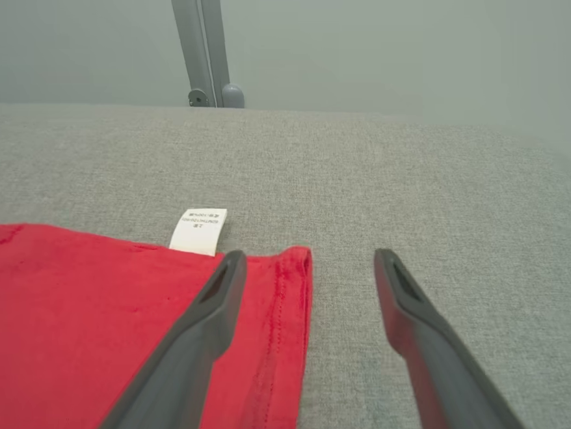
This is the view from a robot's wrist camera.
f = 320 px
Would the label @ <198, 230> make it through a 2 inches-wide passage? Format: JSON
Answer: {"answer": true}
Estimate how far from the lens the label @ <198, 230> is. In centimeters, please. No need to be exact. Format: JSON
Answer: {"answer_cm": 19}
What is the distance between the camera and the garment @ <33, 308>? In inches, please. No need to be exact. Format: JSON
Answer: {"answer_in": 6}
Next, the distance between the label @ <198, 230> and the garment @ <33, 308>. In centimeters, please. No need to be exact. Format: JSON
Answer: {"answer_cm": 9}
